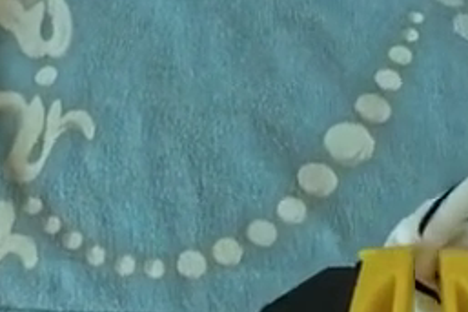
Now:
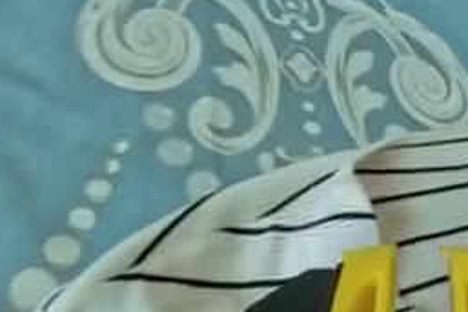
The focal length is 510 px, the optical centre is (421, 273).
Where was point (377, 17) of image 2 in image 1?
out of view
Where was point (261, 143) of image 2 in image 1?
out of view
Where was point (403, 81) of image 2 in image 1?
out of view
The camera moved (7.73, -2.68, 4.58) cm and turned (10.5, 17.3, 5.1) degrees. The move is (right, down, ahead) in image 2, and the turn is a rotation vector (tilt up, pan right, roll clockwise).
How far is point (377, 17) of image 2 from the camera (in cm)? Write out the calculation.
Same point in image 1: out of view, so can't triangulate
Estimated depth: about 45.8 cm
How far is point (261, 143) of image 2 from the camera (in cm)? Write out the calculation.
Same point in image 1: out of view, so can't triangulate
Estimated depth: about 34.3 cm
